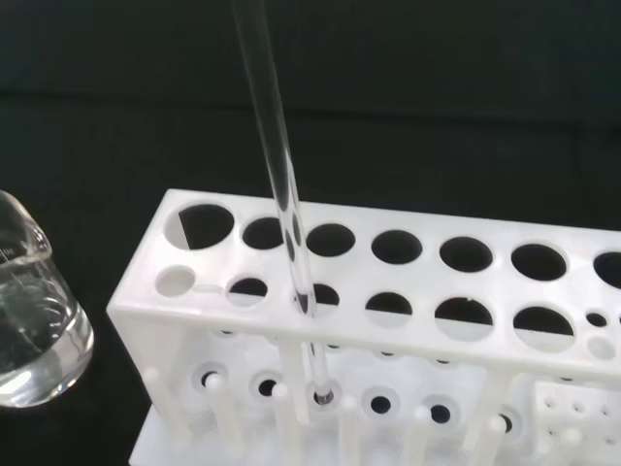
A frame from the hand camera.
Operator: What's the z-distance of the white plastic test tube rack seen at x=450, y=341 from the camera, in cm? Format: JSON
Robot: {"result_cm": 21.7}
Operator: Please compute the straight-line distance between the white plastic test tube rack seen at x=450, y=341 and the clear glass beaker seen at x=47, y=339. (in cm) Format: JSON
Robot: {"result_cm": 19.0}
